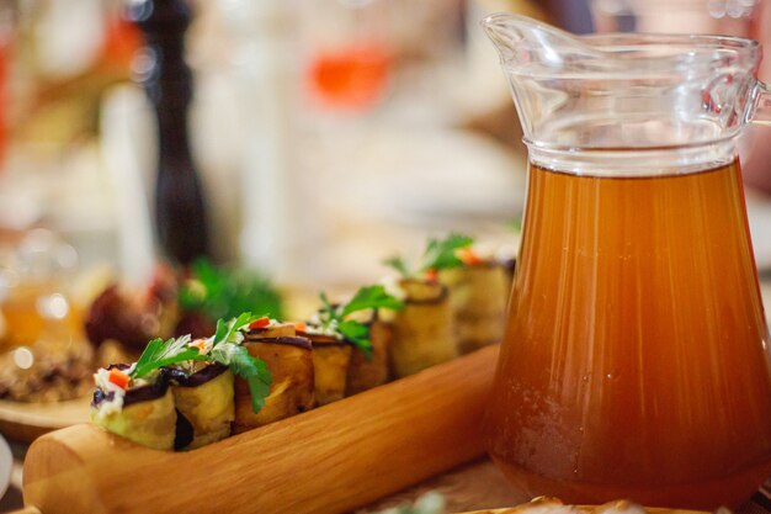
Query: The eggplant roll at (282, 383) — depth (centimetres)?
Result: 66.4 centimetres
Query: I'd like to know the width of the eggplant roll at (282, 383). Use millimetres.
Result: 38 millimetres
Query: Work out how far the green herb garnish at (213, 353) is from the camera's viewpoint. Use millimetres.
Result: 644 millimetres
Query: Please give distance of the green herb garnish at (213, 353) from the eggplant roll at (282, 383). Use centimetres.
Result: 3.7 centimetres
